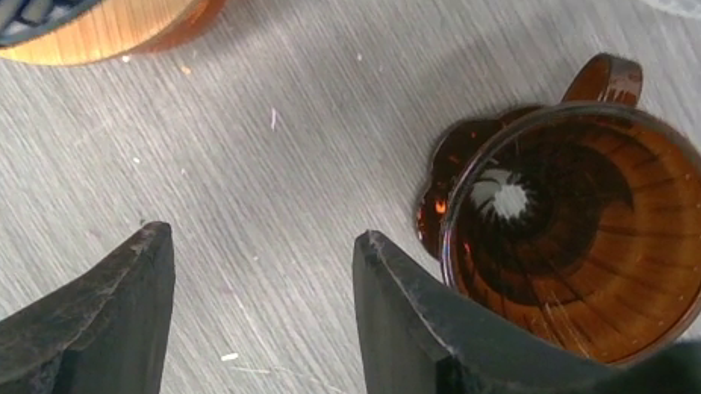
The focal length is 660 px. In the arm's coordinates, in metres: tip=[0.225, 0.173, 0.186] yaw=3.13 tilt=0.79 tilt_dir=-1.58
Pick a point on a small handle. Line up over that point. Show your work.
Small handle: at (610, 76)
Where the gripper would land: (268, 170)
Offset right in the image ≈ 0.131 m
Offset up in the image ≈ 0.043 m
Image right, in the arm's axes = (cos(yaw), sin(yaw)) = (cos(3.13), sin(3.13)) = (-1.000, 0.012)
Image up, in the arm's axes = (-sin(yaw), cos(yaw)) = (-0.012, -1.000)
Move = offset right × image right + offset up × image up = 0.131 × (-1.000, 0.012) + 0.043 × (-0.012, -1.000) = (-0.132, -0.041) m
New position = tip + move = (0.225, 0.173) + (-0.132, -0.041) = (0.093, 0.132) m
Length of the move = √((-0.132)² + (-0.041)²) = 0.138 m
Lined up before moving (within 0.02 m)? 0.138 ≥ 0.02, so no
